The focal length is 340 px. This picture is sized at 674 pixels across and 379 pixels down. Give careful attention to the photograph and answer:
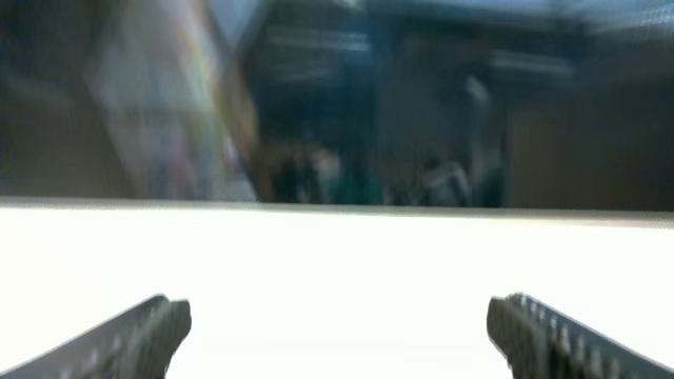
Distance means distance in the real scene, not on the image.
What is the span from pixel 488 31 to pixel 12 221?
951mm

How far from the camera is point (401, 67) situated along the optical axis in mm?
674

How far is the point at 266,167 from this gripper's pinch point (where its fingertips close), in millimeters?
612

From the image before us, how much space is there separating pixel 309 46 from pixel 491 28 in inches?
14.33

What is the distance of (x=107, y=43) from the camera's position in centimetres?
61.4

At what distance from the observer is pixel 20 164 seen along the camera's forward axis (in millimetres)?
636

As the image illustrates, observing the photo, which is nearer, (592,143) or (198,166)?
(198,166)

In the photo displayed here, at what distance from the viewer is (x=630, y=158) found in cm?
75.9

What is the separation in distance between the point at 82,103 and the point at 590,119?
1.025m

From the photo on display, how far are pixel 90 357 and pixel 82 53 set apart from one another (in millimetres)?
748

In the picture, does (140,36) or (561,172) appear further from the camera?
(561,172)

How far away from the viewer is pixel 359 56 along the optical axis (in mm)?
662

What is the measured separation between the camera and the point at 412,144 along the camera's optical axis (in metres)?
0.706

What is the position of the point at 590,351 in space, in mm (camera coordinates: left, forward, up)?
(-48, 65, -31)

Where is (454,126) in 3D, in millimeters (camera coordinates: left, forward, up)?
(-237, 707, 132)

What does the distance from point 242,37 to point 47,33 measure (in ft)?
1.111

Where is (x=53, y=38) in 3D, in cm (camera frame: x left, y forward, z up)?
(51.2, 60.3, 27.2)

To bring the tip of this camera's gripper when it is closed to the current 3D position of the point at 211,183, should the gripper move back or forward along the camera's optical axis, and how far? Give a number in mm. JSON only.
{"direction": "forward", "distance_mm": 584}

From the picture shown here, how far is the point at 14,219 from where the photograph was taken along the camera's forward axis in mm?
601

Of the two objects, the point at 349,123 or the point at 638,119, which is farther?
the point at 638,119

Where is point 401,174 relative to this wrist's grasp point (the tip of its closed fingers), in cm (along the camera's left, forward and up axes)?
(-13.0, 62.0, 6.8)

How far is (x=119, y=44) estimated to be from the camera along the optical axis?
2.023 feet

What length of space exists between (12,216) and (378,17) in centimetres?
76.3

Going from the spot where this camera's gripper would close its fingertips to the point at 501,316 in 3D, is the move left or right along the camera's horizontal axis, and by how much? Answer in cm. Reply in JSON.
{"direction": "right", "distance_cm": 4.5}

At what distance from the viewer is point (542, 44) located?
69.2 centimetres
